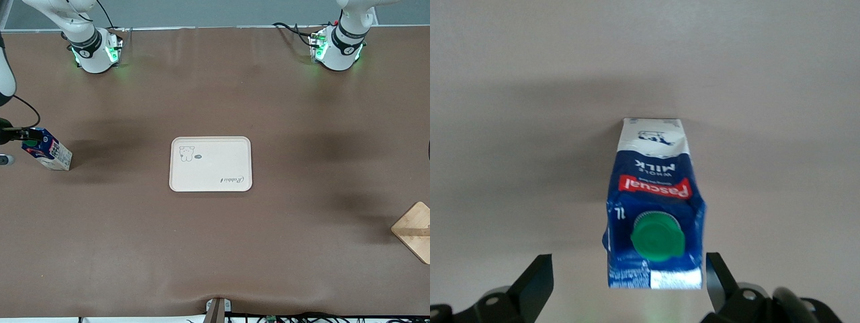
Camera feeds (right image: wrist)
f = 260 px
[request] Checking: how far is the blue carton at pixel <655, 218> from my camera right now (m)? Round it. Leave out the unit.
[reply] 0.17
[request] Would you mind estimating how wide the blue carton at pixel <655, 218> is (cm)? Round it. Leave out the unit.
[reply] 7
